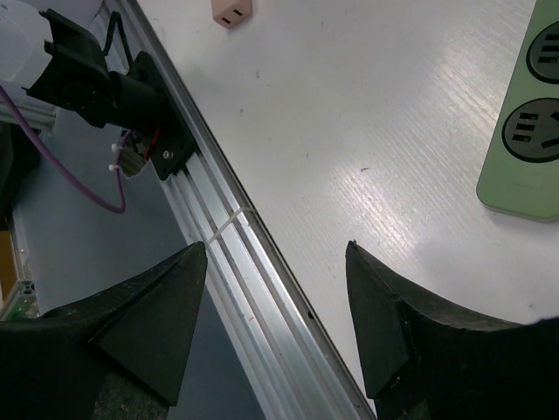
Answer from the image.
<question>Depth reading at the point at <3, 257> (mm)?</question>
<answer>778 mm</answer>
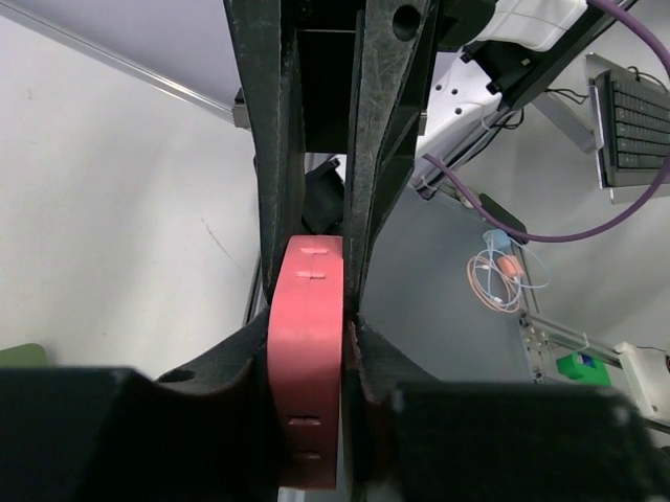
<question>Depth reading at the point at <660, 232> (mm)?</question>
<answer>1115 mm</answer>
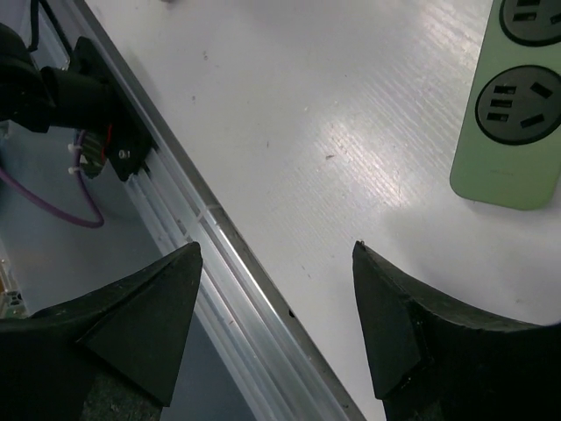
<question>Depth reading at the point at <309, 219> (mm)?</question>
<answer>266 mm</answer>
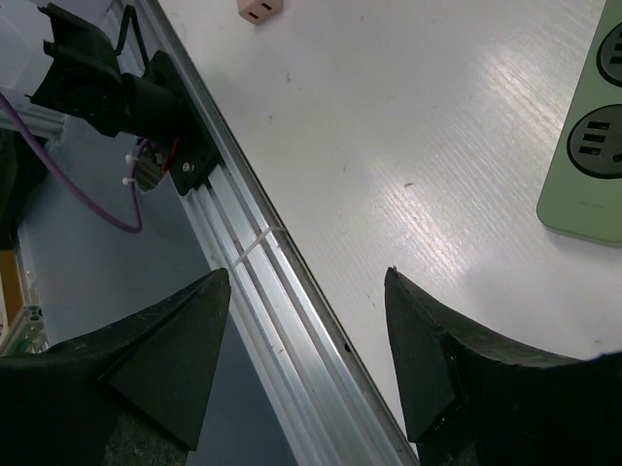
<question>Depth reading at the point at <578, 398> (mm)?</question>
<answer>41 mm</answer>
